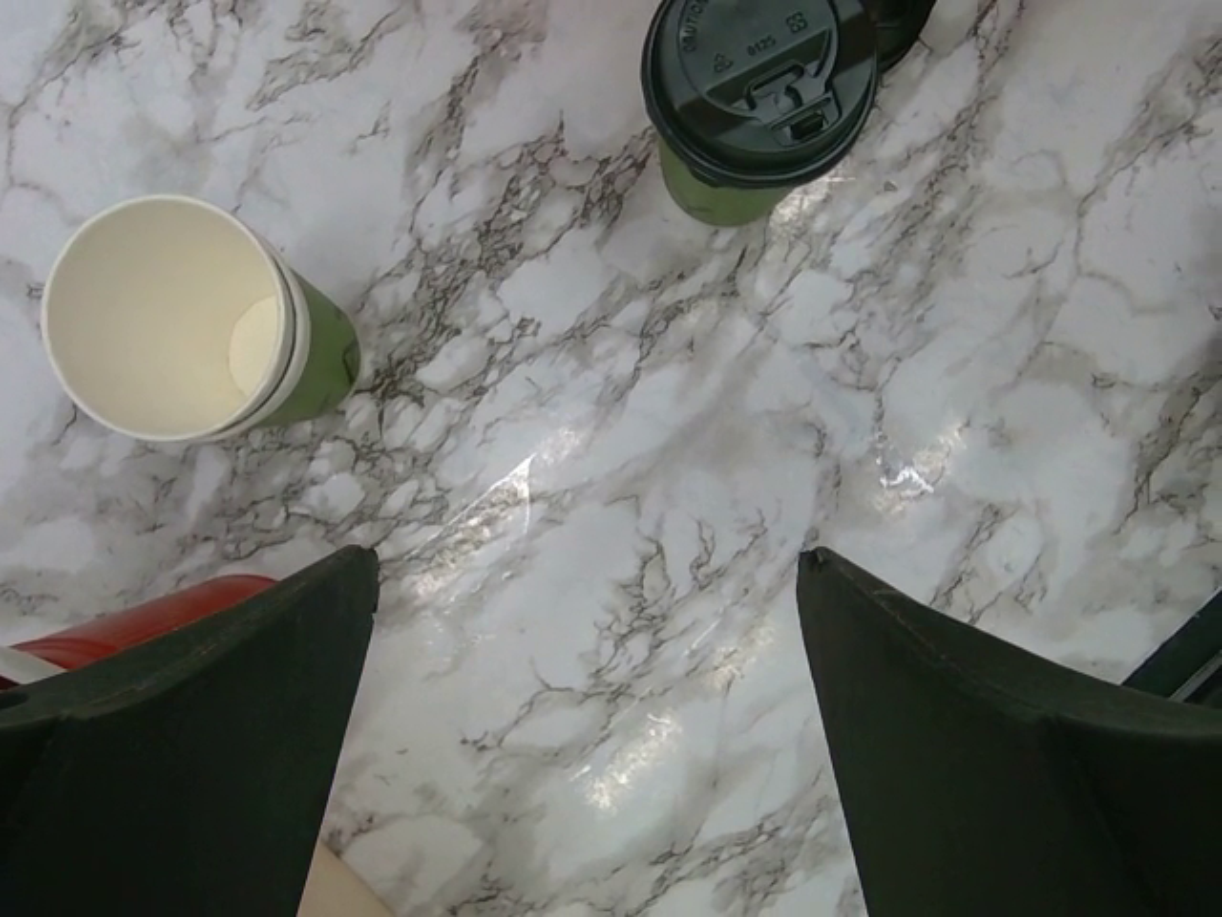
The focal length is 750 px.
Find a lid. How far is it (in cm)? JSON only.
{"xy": [760, 86], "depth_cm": 27.2}
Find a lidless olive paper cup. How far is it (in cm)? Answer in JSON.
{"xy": [184, 335], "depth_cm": 32.8}
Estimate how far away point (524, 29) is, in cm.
38.8
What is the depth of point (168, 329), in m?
0.32
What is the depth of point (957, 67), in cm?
38.6
